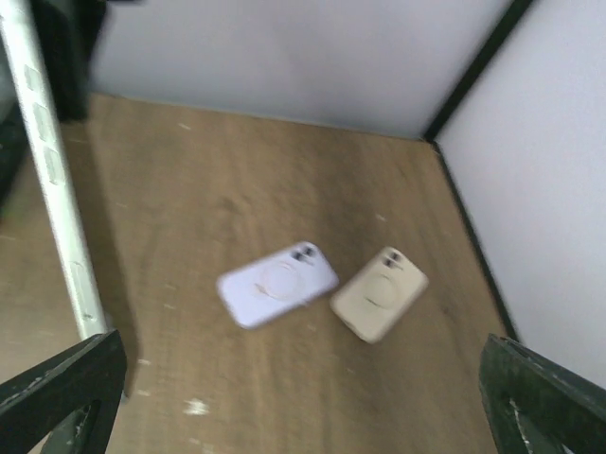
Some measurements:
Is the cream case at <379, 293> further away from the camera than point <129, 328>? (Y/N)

Y

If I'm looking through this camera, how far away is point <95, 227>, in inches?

19.1

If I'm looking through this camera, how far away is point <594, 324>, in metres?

0.466

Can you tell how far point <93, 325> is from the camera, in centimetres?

12.2

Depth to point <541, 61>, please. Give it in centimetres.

56.7

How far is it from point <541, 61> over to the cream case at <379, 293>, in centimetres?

44.0

